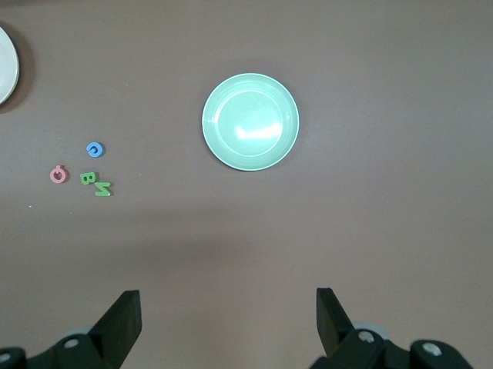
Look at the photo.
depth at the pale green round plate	63 cm
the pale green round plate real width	20 cm
